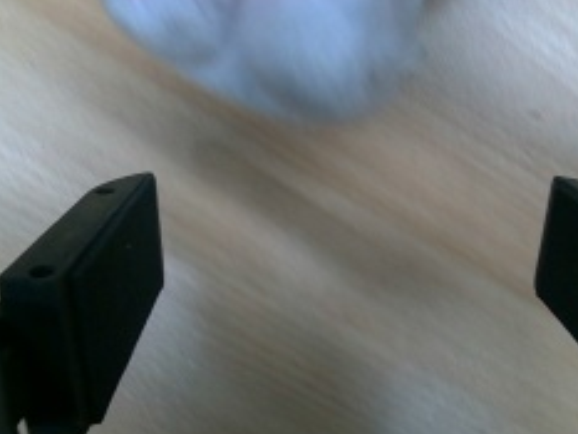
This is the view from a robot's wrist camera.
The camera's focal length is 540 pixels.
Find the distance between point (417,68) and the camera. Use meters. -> It's about 0.122 m away.
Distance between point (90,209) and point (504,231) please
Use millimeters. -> Just about 93 mm.
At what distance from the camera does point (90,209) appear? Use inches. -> Estimated at 3.2 in.
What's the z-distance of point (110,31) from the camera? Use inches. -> Roughly 4.8 in from the viewpoint.
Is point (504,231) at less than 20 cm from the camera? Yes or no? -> yes
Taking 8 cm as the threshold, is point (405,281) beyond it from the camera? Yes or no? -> yes
